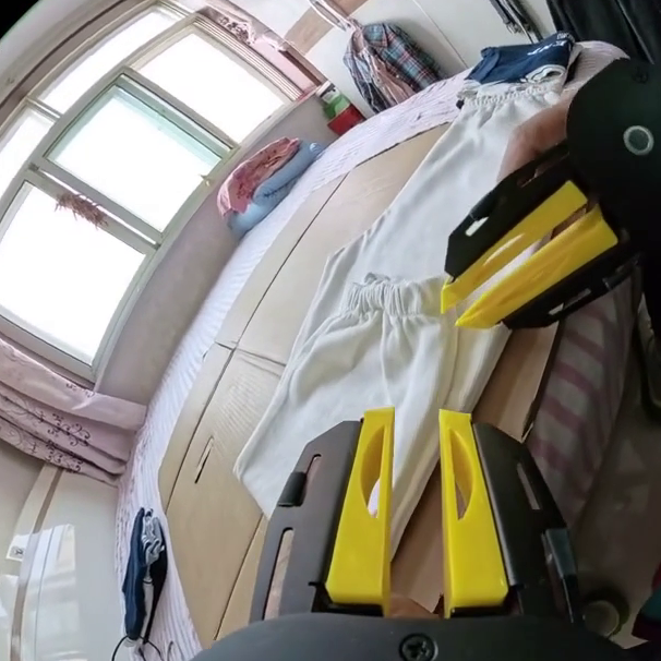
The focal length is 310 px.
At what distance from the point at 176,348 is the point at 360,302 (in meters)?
2.400

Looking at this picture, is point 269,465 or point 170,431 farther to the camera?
point 170,431

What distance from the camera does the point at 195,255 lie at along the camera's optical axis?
2525mm

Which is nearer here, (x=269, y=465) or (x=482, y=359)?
(x=482, y=359)

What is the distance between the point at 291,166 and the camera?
218.9 cm

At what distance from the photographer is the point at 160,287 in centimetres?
243.3

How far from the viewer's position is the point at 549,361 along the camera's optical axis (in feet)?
0.803

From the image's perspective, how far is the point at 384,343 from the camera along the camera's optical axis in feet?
1.232

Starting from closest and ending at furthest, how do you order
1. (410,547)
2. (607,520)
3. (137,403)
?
(410,547), (607,520), (137,403)

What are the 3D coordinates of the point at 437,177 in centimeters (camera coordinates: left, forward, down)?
(-18.6, 54.8, -30.6)

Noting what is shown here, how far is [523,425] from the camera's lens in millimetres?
226

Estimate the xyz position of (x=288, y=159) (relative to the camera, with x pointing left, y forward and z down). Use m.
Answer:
(0.360, 2.193, -1.268)

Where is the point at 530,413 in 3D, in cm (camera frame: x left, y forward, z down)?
(-17.9, 22.8, 6.9)

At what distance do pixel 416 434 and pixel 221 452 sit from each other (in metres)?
0.560

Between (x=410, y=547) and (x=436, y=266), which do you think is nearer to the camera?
(x=410, y=547)

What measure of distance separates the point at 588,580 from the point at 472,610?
0.936 metres

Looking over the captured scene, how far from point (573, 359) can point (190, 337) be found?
215.7 centimetres

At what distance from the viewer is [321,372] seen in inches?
17.55

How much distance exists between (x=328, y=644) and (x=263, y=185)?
238.9 cm

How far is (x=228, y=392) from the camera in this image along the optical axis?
83.8 centimetres

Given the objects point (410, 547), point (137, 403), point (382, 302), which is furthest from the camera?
point (137, 403)

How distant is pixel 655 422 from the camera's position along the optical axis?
1.684ft

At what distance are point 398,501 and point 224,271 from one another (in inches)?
94.82
